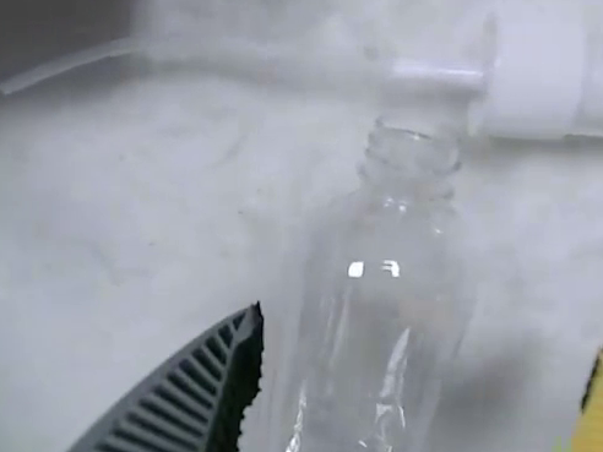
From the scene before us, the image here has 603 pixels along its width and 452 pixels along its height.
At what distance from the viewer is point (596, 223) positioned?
0.133m

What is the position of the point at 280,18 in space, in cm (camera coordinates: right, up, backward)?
(-0.5, 4.8, -12.9)

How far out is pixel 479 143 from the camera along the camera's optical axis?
13.1 cm

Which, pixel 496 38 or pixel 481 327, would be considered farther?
pixel 481 327

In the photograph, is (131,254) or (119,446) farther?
(131,254)

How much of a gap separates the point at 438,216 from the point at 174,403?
79mm

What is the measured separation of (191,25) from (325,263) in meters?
0.070

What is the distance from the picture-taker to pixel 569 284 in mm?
141

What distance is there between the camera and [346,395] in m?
0.160

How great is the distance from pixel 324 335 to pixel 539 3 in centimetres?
9.8

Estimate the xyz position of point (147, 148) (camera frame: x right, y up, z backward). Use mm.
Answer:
(-41, 21, -150)

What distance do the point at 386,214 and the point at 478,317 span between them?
0.128 feet

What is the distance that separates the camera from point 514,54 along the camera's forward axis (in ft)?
0.376

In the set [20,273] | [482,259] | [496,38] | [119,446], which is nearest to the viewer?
[119,446]

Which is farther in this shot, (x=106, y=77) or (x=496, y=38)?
(x=106, y=77)

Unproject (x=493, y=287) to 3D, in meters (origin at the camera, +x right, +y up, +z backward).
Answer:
(0.051, -0.016, -0.146)

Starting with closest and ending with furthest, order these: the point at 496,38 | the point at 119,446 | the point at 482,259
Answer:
the point at 119,446 → the point at 496,38 → the point at 482,259

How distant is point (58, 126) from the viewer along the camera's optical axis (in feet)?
0.501

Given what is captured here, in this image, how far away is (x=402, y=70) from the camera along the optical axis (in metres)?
0.128

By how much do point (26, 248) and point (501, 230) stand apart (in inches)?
5.51

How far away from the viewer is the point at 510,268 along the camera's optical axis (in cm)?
14.2

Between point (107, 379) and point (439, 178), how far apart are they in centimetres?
13.1

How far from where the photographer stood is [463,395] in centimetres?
16.2
